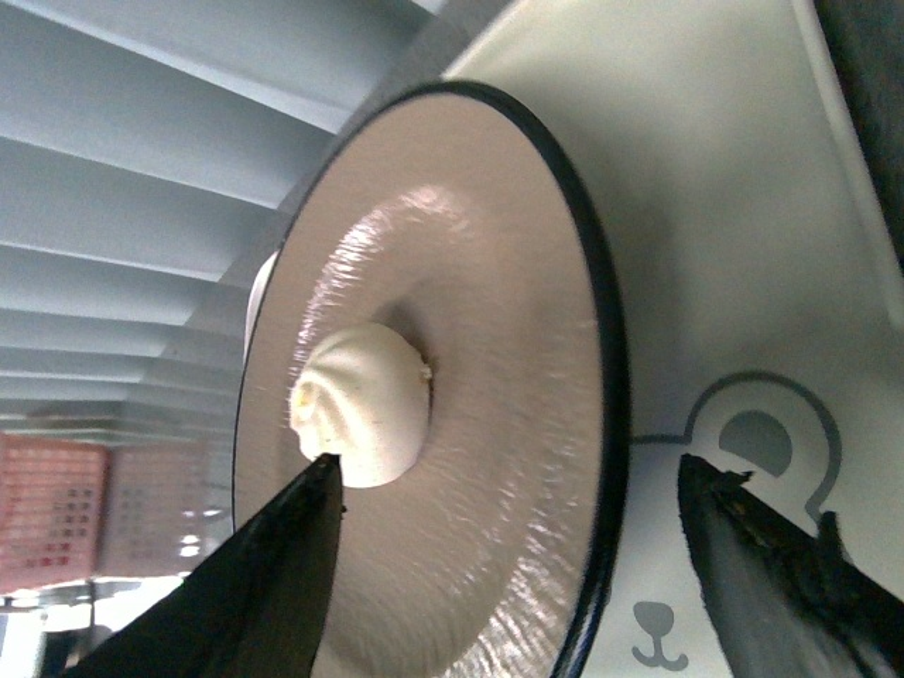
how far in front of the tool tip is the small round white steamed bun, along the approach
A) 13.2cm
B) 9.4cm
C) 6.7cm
C
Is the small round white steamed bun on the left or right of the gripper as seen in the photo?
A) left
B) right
A
